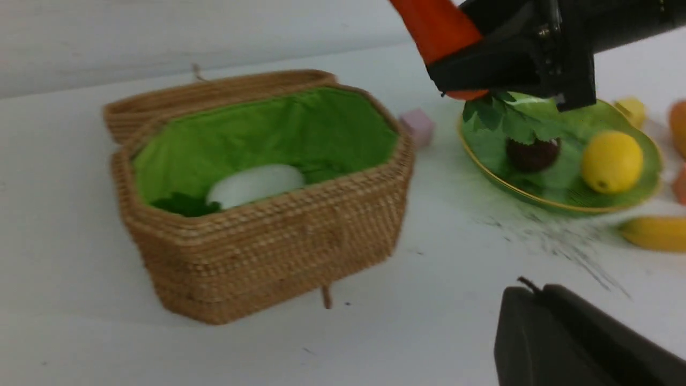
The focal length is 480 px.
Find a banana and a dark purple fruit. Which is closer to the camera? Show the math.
Banana: at (656, 232), depth ≈ 50.7 cm
Dark purple fruit: at (532, 157), depth ≈ 57.6 cm
Compare the depths: 50.7 < 57.6
Closer to the camera: banana
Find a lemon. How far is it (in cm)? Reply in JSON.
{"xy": [613, 153], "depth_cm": 55.7}
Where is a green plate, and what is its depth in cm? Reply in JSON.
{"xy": [553, 189], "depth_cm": 58.0}
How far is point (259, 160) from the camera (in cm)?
52.8
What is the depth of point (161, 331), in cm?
43.3
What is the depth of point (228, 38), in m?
0.735
